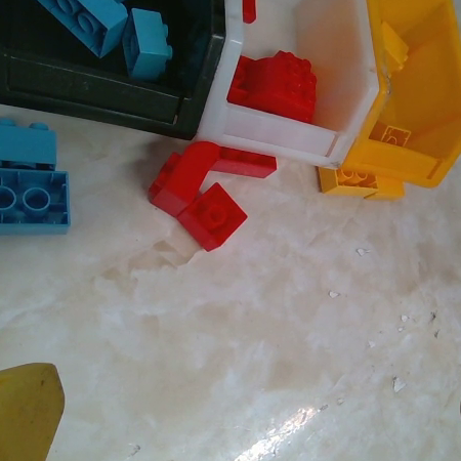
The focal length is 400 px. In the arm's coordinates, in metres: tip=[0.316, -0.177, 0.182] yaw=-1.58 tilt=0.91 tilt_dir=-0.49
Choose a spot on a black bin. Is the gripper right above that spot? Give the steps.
Black bin: pixel (82, 106)
Spot straight below the gripper: (112, 376)
Offset right in the image ≈ -0.041 m
Offset up in the image ≈ 0.147 m
Image right, in the arm's axes = (cos(yaw), sin(yaw)) = (cos(-1.58), sin(-1.58)) = (-0.009, -1.000)
Image up, in the arm's axes = (-sin(yaw), cos(yaw)) = (1.000, -0.009)
Move = offset right × image right + offset up × image up = -0.041 × (-0.009, -1.000) + 0.147 × (1.000, -0.009) = (0.147, 0.040) m
Target = tip + move = (0.316, -0.177) + (0.147, 0.040) = (0.463, -0.137) m
Distance to move = √(0.147² + 0.040²) = 0.152 m
Lined up (within 0.02 m)? 0.152 ≥ 0.02, so no
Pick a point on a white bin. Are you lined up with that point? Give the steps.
White bin: pixel (333, 52)
Spot straight below the gripper: (112, 376)
Offset right in the image ≈ 0.129 m
Offset up in the image ≈ 0.248 m
Image right, in the arm's axes = (cos(yaw), sin(yaw)) = (cos(-1.58), sin(-1.58)) = (-0.009, -1.000)
Image up, in the arm's axes = (-sin(yaw), cos(yaw)) = (1.000, -0.009)
Move = offset right × image right + offset up × image up = 0.129 × (-0.009, -1.000) + 0.248 × (1.000, -0.009) = (0.247, -0.131) m
Target = tip + move = (0.316, -0.177) + (0.247, -0.131) = (0.563, -0.308) m
Distance to move = √(0.247² + (-0.131)²) = 0.280 m
Lined up (within 0.02 m)? 0.280 ≥ 0.02, so no
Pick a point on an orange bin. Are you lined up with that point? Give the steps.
Orange bin: pixel (441, 103)
Spot straight below the gripper: (112, 376)
Offset right in the image ≈ 0.250 m
Offset up in the image ≈ 0.240 m
Image right, in the arm's axes = (cos(yaw), sin(yaw)) = (cos(-1.58), sin(-1.58)) = (-0.009, -1.000)
Image up, in the arm's axes = (-sin(yaw), cos(yaw)) = (1.000, -0.009)
Move = offset right × image right + offset up × image up = 0.250 × (-0.009, -1.000) + 0.240 × (1.000, -0.009) = (0.238, -0.252) m
Target = tip + move = (0.316, -0.177) + (0.238, -0.252) = (0.554, -0.429) m
Distance to move = √(0.238² + (-0.252)²) = 0.347 m
Lined up (within 0.02 m)? 0.347 ≥ 0.02, so no
